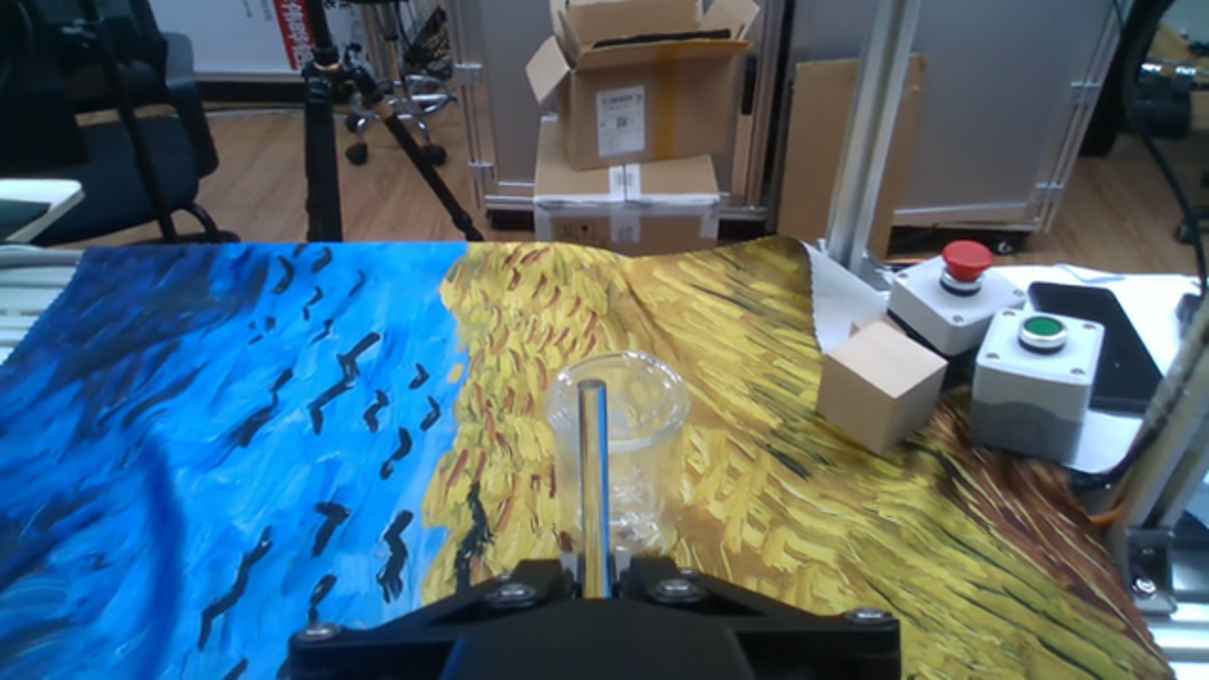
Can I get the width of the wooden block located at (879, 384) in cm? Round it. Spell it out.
nine centimetres
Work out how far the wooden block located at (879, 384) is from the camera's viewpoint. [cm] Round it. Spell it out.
fifty-eight centimetres
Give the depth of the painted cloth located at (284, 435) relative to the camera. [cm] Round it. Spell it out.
sixty-two centimetres
